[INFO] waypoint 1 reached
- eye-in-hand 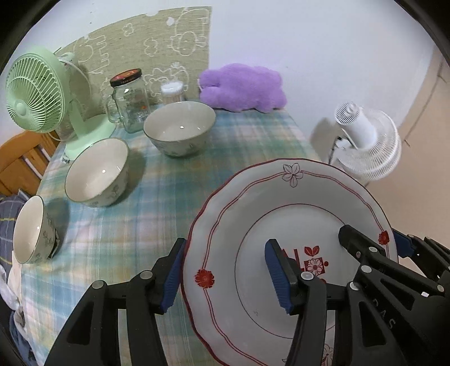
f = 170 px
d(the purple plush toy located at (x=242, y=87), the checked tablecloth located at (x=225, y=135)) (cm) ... 13.7
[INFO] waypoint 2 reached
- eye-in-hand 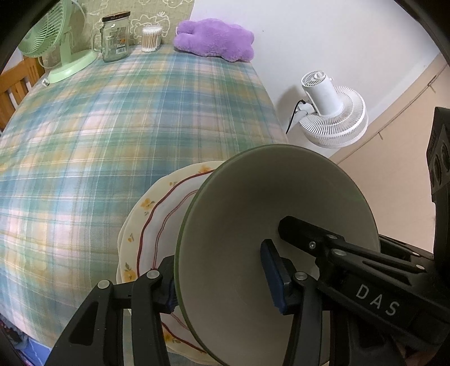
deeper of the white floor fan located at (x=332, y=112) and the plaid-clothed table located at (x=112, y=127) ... white floor fan
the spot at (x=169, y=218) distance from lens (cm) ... 14.1
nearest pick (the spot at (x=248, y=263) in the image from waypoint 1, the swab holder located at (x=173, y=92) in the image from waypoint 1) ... spot at (x=248, y=263) in the image from waypoint 1
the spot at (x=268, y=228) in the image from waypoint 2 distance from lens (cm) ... 12.1
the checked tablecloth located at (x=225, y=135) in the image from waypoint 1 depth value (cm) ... 34.8
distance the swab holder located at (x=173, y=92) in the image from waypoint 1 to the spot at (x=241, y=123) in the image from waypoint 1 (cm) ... 17.7
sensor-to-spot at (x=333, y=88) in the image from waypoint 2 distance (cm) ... 40.1
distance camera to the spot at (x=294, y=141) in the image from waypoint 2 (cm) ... 97.4
